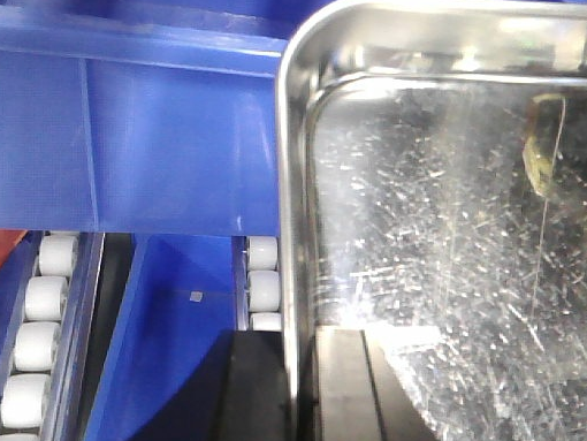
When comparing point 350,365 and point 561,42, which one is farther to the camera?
point 561,42

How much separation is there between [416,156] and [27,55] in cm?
21.1

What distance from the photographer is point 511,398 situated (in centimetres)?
15.0

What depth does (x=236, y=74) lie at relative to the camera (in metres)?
0.294

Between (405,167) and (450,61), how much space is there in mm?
44

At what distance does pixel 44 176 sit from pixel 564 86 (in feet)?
0.979

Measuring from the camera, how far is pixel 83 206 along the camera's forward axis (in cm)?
38.0

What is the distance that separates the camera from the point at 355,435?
83 mm

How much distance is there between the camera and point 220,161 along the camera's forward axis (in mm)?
362

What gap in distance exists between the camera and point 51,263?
18.08 inches

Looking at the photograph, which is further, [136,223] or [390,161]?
[136,223]

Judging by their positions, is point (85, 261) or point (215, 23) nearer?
point (85, 261)

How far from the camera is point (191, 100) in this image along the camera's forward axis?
0.313 m

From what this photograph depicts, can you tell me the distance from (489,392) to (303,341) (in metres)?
0.066

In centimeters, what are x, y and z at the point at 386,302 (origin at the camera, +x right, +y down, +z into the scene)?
(2.4, 2.1, 14.7)

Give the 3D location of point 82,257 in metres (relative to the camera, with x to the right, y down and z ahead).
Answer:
(-0.169, 0.029, 0.456)

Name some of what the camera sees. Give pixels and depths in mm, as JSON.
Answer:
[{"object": "shallow scratched stainless-steel tray", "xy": [485, 237], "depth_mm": 157}]

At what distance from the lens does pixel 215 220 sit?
41.1 cm
